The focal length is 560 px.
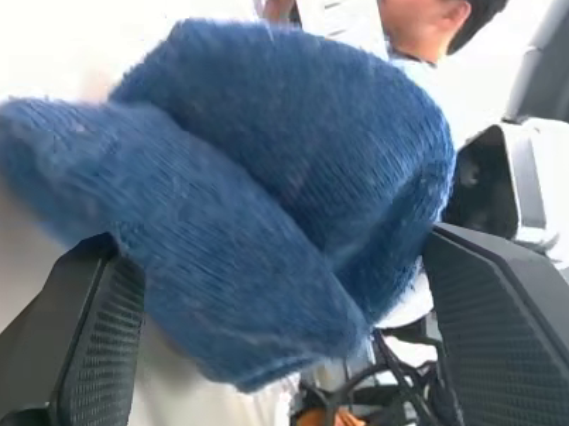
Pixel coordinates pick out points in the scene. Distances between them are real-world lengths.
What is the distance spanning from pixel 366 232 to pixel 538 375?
39 mm

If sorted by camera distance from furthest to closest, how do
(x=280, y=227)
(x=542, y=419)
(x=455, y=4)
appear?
(x=455, y=4), (x=280, y=227), (x=542, y=419)

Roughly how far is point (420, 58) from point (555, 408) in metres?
1.10

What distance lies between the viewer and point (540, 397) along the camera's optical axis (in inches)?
2.72

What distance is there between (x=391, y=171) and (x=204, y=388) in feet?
0.43

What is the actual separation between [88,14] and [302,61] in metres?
0.10

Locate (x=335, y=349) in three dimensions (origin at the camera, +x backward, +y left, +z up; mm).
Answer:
(-97, -9, -24)

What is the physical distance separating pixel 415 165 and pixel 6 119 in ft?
0.24

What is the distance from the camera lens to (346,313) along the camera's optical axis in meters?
0.10

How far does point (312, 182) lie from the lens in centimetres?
9.8

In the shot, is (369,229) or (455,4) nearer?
(369,229)

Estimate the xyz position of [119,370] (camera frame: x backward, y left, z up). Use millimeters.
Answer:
(-83, 25, -24)

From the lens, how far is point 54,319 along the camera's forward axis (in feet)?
0.23

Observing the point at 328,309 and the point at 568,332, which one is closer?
the point at 568,332

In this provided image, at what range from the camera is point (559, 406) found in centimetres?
6.6

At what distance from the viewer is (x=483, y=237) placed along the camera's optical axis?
0.09 metres

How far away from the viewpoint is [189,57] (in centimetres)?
10.6

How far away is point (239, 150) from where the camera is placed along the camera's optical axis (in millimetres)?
102

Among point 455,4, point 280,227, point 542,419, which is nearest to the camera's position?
point 542,419

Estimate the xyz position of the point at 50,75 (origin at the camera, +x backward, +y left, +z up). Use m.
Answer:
(-0.137, 0.061, 0.036)

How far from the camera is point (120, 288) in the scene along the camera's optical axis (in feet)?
0.28

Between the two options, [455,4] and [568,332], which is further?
[455,4]
